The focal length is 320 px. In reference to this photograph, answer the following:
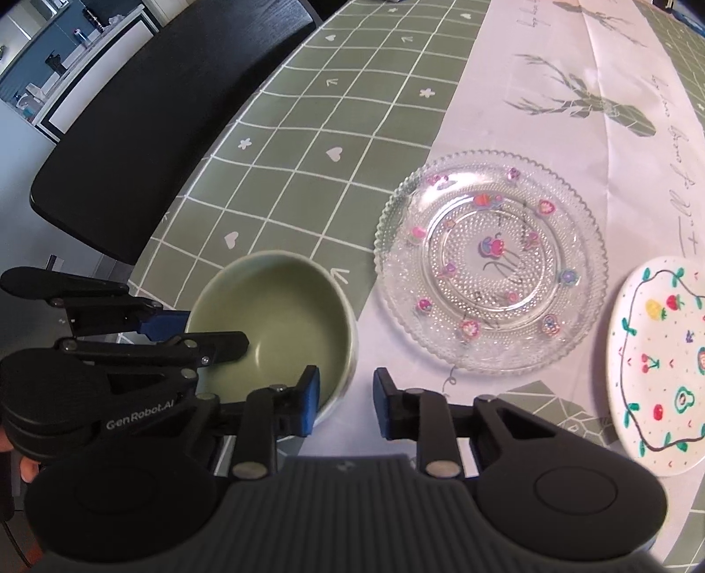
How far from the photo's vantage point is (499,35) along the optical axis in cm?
25.9

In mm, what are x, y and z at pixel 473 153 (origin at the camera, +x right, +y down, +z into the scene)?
(96, -108, 218)

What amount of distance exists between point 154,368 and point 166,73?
0.346 meters

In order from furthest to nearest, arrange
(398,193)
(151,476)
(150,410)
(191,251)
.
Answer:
1. (191,251)
2. (398,193)
3. (150,410)
4. (151,476)

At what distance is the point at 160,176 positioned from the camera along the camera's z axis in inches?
11.40

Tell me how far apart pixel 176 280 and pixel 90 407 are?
0.193 metres

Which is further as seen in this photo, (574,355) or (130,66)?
(130,66)

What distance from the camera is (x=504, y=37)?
25.6 centimetres

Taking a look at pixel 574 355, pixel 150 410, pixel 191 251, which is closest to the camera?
pixel 150 410

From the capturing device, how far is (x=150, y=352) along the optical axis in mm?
123

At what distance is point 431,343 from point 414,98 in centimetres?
21.3

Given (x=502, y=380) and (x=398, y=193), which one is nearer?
(x=502, y=380)

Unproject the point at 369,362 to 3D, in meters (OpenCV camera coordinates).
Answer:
(0.014, 0.039, 0.196)

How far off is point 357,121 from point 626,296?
0.249m

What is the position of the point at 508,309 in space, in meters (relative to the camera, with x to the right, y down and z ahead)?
(0.097, 0.008, 0.182)

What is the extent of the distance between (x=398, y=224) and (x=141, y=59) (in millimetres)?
347

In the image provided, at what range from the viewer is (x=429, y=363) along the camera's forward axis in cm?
18.6

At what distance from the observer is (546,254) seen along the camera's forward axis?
7.27 inches

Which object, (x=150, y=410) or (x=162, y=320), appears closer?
(x=150, y=410)

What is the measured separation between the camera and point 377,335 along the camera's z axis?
0.654 feet

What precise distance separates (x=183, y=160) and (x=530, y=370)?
37.0cm

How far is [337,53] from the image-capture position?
0.302 m

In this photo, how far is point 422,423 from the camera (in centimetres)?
8.0
